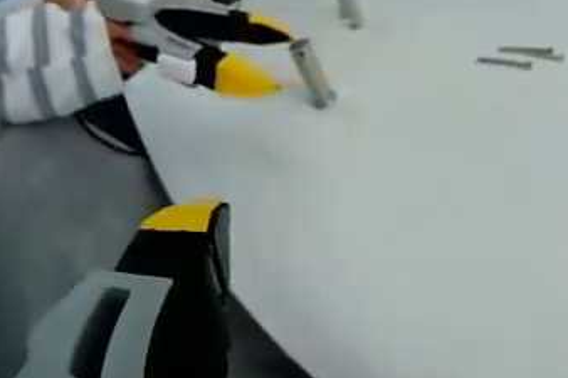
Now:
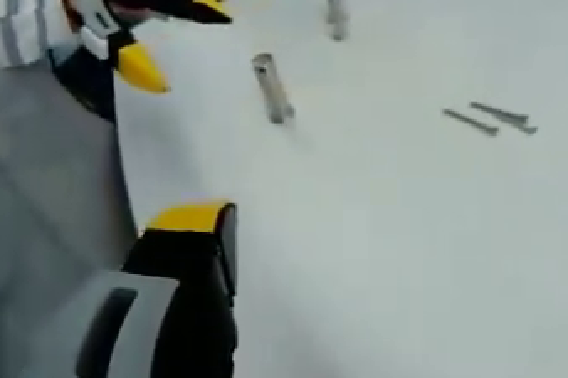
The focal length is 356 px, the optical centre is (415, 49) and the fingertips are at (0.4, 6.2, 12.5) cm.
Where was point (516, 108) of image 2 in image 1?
[540, 45]
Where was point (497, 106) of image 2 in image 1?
[524, 46]
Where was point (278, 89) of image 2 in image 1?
[317, 74]
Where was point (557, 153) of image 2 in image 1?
out of view
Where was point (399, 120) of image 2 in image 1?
[439, 76]
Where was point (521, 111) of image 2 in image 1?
[546, 46]
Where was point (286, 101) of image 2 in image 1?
[327, 86]
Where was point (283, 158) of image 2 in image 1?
[338, 134]
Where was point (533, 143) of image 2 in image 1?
[564, 70]
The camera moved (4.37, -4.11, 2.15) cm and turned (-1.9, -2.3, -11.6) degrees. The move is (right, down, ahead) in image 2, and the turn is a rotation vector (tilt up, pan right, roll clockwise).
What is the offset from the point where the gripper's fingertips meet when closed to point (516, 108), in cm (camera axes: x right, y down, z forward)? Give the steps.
Match in image 1: (540, 45)
Lens distortion: small
Without the rotation = (540, 45) rotated by (1.9, 2.3, 11.6) degrees = (556, 60)
Disparity in y = 60 − 108 = -48 px
Pixels from centre = 60 − 49 = 11 px
Depth = (focal length × move down − pixels from centre × move ahead) / disparity = (356 × (-4.11) − 11 × 2.15) / (-48) = (-1463.16 − 23.65) / (-48) = -1486.81 / (-48) = 31.0 cm
Right of the camera ≈ 9.2 cm
Down from the camera ≈ 5.3 cm
Offset = (right, down, depth) − fingertips = (9.2, 5.3, 31.0) − (0.4, 6.2, 12.5) = (8.8, -0.9, 18.5) cm
Between the fingers? no
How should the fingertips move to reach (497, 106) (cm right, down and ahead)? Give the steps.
Match in image 1: (524, 46)
Lens distortion: small
Without the rotation = (524, 46) rotated by (1.9, 2.3, 11.6) degrees = (539, 58)
Disparity in y = 58 − 106 = -48 px
Pixels from centre = 58 − 49 = 9 px
Depth = (focal length × move down − pixels from centre × move ahead) / disparity = (356 × (-4.11) − 9 × 2.15) / (-48) = (-1463.16 − 19.35) / (-48) = -1482.51 / (-48) = 30.9 cm
Right of the camera ≈ 7.4 cm
Down from the camera ≈ 5.1 cm
Offset = (right, down, depth) − fingertips = (7.4, 5.1, 30.9) − (0.4, 6.2, 12.5) = (7.0, -1.1, 18.4) cm
Between the fingers? no
